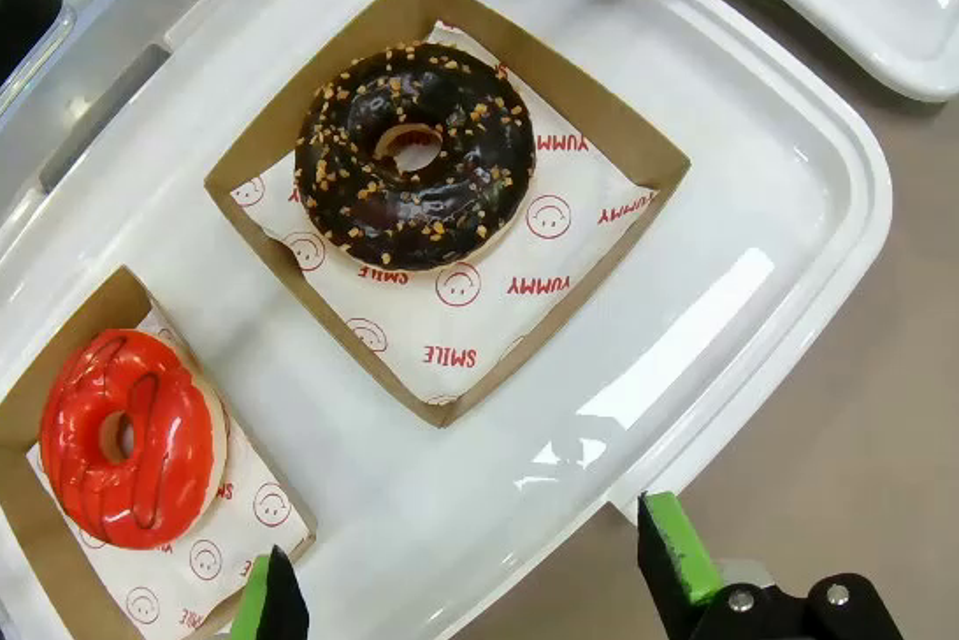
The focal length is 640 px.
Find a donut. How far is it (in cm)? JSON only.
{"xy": [413, 220], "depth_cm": 22.4}
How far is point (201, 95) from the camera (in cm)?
28.3
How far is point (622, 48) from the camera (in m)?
0.25
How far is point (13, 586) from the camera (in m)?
0.24
